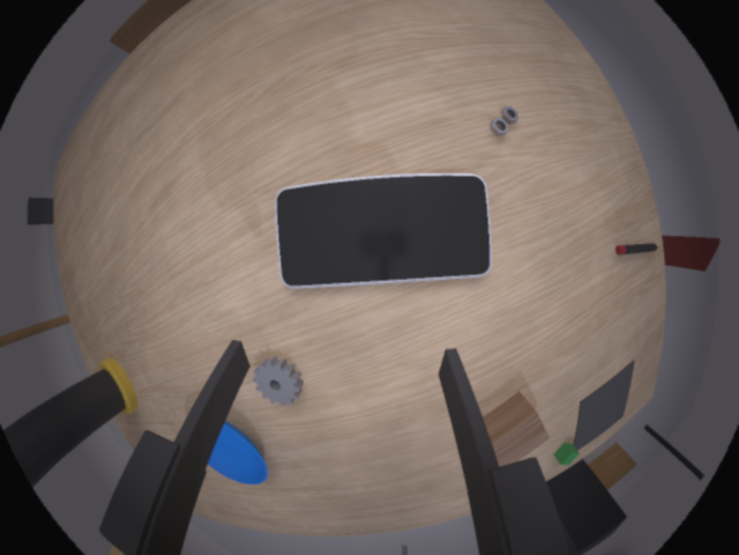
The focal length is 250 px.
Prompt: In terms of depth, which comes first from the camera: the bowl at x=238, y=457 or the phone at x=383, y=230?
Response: Going with the phone.

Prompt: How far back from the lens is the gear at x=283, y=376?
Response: Roughly 17.2 centimetres.

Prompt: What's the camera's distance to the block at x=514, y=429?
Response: I'd say 14.5 centimetres.

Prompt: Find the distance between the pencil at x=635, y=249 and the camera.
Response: Estimated at 14.2 centimetres.

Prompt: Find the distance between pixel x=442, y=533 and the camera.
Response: 137.6 centimetres, roughly.

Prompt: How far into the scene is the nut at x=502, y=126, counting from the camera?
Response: 14.6 centimetres or so.

